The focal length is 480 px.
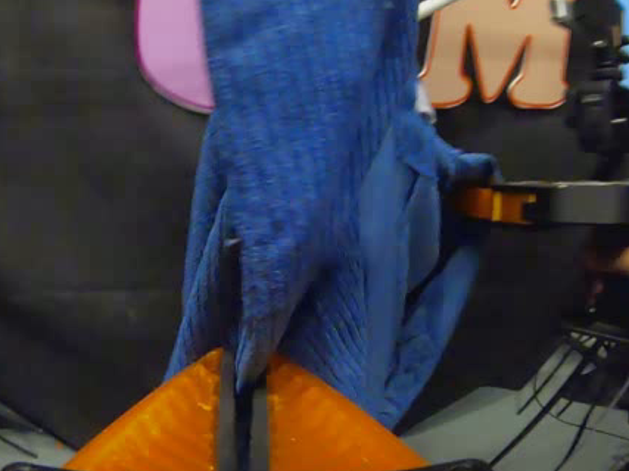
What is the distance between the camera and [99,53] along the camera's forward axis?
45.4 cm

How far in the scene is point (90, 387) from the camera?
647mm

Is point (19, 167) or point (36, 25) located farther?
point (19, 167)

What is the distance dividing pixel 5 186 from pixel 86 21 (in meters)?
0.251

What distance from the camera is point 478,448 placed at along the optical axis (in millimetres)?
1072

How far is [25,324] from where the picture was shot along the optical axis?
568 mm

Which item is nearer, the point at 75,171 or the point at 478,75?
the point at 75,171

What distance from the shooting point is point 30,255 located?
0.524 m

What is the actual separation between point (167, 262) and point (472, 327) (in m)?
0.573

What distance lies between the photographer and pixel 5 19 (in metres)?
0.405

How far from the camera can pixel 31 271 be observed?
53.4 cm

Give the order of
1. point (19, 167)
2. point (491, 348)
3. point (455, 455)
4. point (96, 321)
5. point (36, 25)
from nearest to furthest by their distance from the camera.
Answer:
1. point (36, 25)
2. point (19, 167)
3. point (96, 321)
4. point (491, 348)
5. point (455, 455)

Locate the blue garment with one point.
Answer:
[317,111]

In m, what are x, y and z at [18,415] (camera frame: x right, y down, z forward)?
(-0.499, 0.401, 0.669)

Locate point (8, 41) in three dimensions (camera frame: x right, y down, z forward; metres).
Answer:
(-0.356, -0.245, 0.417)

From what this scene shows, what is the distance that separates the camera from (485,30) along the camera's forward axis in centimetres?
56.2

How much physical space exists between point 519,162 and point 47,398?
0.866 metres

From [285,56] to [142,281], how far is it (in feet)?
1.760
